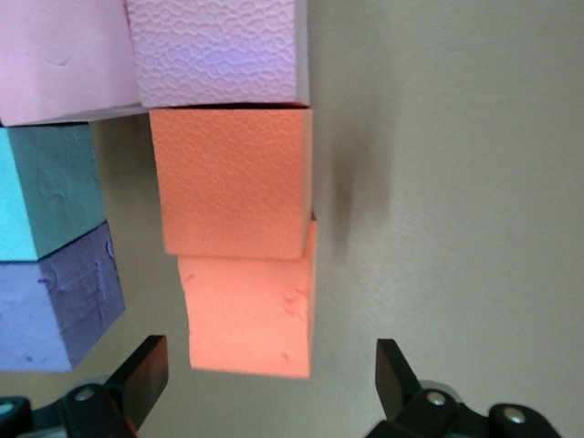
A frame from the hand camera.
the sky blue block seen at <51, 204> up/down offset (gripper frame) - up 3 inches
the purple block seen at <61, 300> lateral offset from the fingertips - left 4 inches
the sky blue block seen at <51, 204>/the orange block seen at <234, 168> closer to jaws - the orange block
